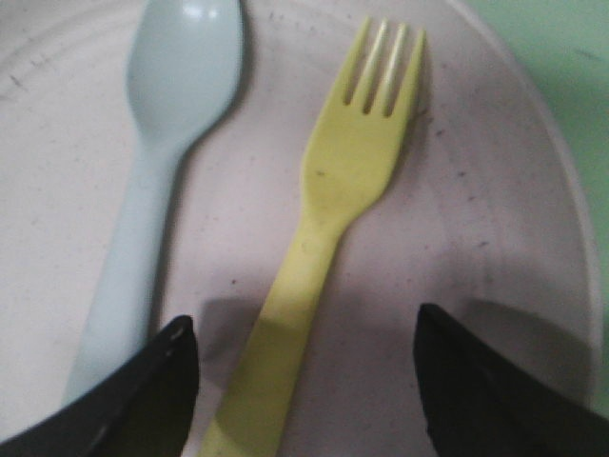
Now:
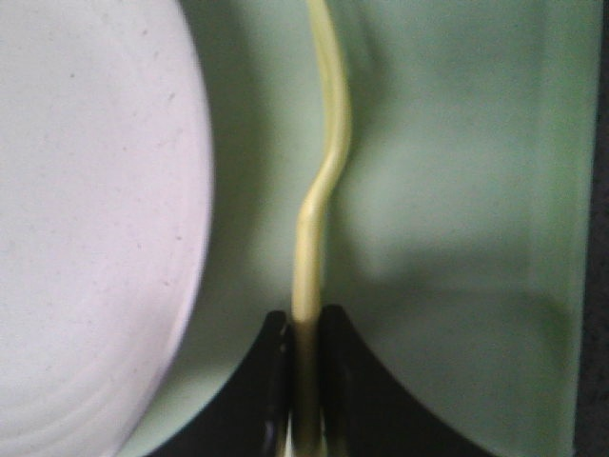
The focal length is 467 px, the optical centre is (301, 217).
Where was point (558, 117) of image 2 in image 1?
out of view
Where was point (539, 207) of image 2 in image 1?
out of view
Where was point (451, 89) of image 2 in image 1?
out of view
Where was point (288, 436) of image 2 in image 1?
on the gripper
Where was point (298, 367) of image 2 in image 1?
on the gripper
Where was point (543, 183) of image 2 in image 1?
out of view
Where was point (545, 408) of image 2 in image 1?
out of view
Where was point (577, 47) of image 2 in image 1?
out of view
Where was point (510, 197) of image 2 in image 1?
out of view
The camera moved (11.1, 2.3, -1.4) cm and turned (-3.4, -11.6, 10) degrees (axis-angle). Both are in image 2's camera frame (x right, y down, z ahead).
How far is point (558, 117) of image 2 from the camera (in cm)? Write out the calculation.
In image 1: out of view, so can't triangulate
Depth ≈ 11.1 cm
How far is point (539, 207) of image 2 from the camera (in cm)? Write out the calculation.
In image 1: out of view, so can't triangulate
Depth ≈ 11.3 cm
